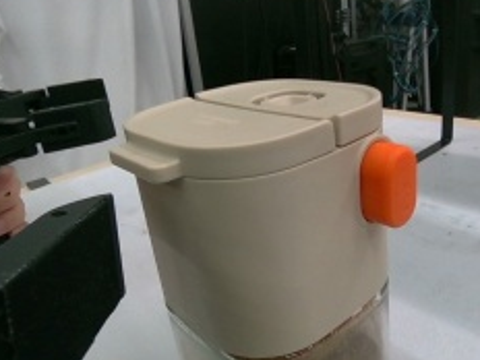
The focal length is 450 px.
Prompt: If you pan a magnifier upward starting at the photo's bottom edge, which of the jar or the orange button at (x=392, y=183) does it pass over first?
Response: the jar

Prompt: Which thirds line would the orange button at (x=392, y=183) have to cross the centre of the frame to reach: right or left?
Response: left

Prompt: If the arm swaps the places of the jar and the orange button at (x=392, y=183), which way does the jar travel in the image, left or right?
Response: right

